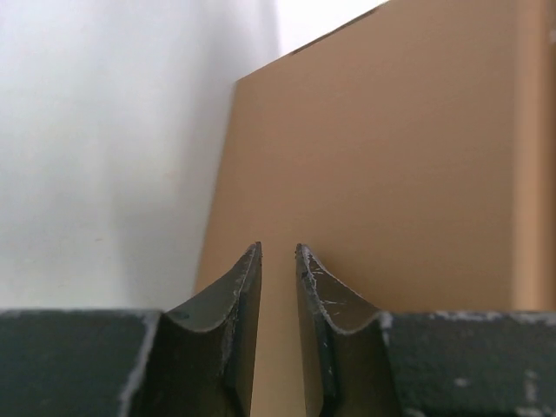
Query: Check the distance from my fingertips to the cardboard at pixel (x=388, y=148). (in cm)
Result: 6.4 cm from the fingertips.
